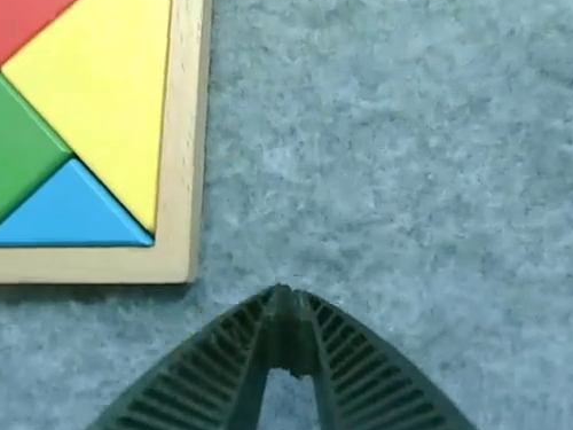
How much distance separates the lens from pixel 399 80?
0.470 ft

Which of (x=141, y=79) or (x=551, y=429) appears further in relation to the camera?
(x=141, y=79)

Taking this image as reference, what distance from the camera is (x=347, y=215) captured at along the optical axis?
0.456ft

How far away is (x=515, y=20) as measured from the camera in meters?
0.141

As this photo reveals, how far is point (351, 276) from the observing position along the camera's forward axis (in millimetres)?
136

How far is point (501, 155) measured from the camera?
0.136 m

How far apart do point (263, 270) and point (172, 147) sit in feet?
0.135

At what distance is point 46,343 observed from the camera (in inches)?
5.76

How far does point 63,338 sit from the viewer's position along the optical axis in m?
0.146

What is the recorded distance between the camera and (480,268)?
0.132m

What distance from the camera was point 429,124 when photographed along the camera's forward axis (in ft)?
0.459

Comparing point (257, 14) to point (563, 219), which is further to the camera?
point (257, 14)

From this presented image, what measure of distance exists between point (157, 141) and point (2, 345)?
0.229ft

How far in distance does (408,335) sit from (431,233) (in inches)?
1.07

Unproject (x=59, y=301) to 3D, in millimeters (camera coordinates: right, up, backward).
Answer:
(-62, -23, -148)

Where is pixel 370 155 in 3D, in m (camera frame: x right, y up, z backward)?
(0.023, 0.016, -0.141)

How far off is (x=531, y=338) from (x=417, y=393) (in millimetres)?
54

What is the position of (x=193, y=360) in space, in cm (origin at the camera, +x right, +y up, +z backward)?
(-1.7, -2.7, -9.8)

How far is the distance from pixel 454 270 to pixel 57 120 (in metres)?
0.115

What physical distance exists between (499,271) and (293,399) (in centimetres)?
6.2
